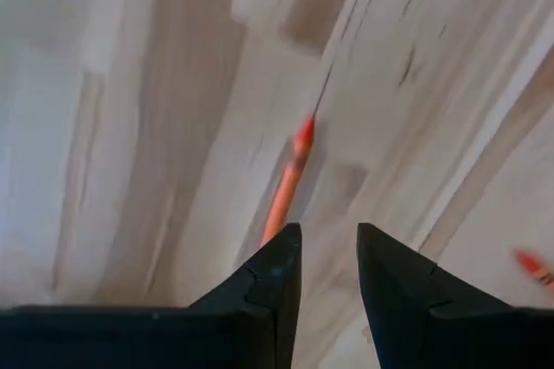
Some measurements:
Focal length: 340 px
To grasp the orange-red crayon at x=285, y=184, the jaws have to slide left.
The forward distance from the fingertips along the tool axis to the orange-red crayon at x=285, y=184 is 6.7 centimeters.
